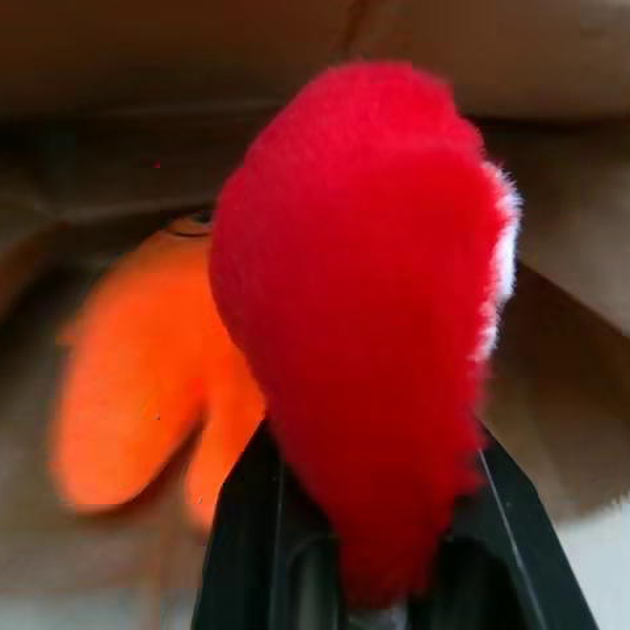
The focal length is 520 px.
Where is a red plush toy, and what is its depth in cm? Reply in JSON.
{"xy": [364, 230], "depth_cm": 5.3}
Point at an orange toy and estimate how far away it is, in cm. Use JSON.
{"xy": [154, 361], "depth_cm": 13.1}
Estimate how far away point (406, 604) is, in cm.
6.2
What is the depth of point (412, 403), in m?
0.054
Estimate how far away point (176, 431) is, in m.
0.127
